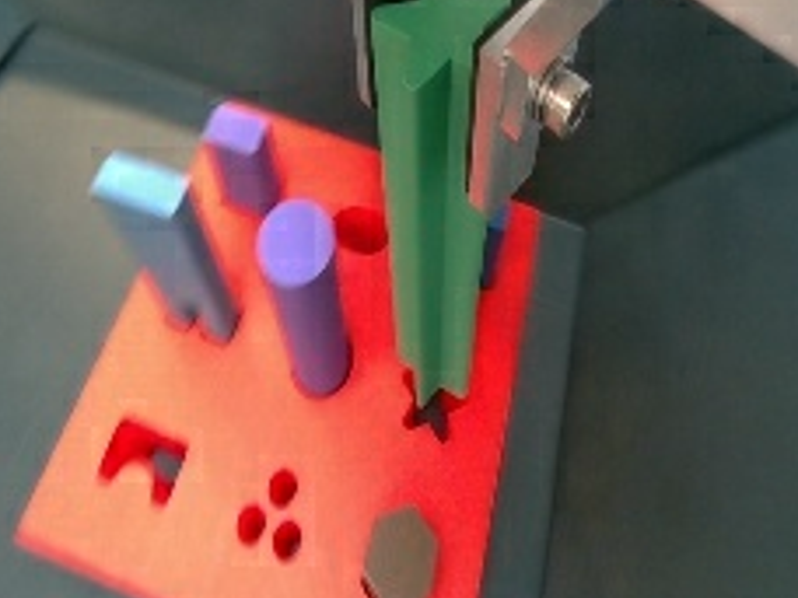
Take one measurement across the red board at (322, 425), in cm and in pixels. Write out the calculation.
True span ≈ 23.1 cm
Edges: (89, 385), (500, 456)
Apparent span = sqrt((500 - 89)^2 + (456 - 385)^2) = 417 px
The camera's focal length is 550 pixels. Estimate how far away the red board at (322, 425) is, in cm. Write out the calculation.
Distance = focal length * true span / apparent span = 550 * 23.1 / 417 = 30.5 cm
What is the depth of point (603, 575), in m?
0.29
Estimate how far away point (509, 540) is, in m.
0.33
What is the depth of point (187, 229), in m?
0.25
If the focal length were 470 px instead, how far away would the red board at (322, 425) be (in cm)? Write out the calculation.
Distance = focal length * true span / apparent span = 470 * 23.1 / 417 = 26.0 cm
